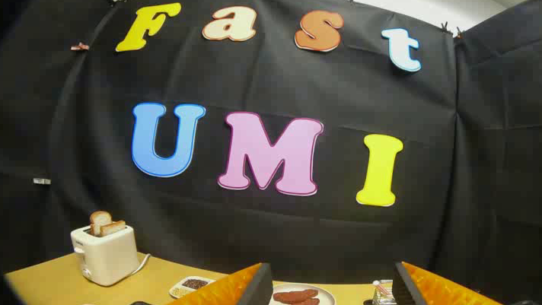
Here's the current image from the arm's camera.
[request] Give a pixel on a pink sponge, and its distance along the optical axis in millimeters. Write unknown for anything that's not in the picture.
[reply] unknown
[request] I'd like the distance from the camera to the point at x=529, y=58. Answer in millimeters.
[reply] 443 mm.
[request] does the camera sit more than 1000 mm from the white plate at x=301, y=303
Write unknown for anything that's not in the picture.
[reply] No.
